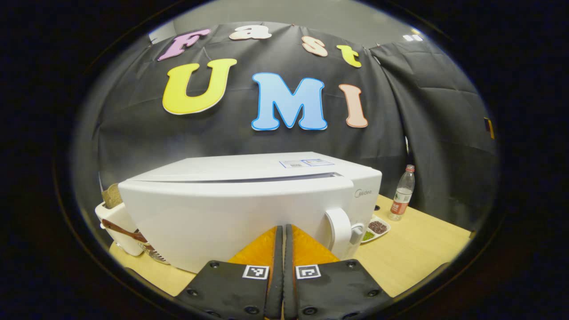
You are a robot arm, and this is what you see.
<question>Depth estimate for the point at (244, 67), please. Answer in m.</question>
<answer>Approximately 0.510 m.</answer>
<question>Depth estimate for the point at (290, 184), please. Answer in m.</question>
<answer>Approximately 0.150 m.</answer>
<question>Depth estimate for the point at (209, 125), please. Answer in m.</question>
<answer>Approximately 0.498 m.</answer>
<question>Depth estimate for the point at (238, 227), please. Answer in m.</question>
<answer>Approximately 0.139 m.</answer>
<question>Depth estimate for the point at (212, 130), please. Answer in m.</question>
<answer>Approximately 0.506 m.</answer>
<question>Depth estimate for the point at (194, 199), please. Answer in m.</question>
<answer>Approximately 0.124 m.</answer>
